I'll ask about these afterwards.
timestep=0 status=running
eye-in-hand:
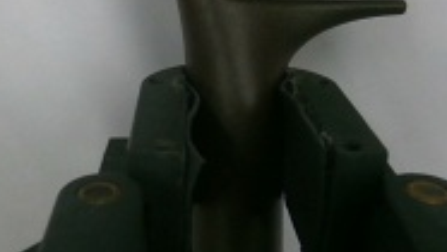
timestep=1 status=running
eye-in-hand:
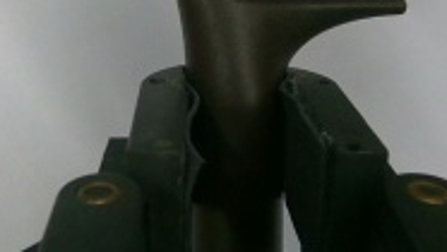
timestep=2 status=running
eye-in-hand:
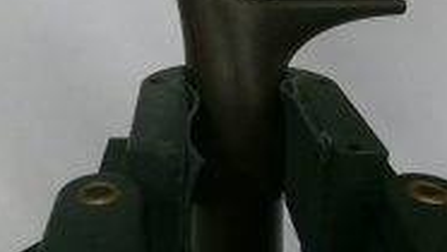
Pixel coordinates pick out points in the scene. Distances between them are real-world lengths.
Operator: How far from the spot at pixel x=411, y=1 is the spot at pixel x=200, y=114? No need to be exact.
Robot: 19 cm.
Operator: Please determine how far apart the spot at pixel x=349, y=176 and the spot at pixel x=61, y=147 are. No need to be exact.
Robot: 16 cm.
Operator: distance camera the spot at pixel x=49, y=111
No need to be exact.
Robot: 21 cm.
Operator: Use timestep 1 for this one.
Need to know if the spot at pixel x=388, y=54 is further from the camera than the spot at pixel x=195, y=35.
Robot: Yes.
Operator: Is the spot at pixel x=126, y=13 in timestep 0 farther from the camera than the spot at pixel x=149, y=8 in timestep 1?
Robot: No.
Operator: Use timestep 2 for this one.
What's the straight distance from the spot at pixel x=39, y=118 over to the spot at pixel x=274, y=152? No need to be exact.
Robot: 15 cm.
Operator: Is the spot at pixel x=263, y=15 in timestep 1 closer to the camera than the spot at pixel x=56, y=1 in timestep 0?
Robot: Yes.
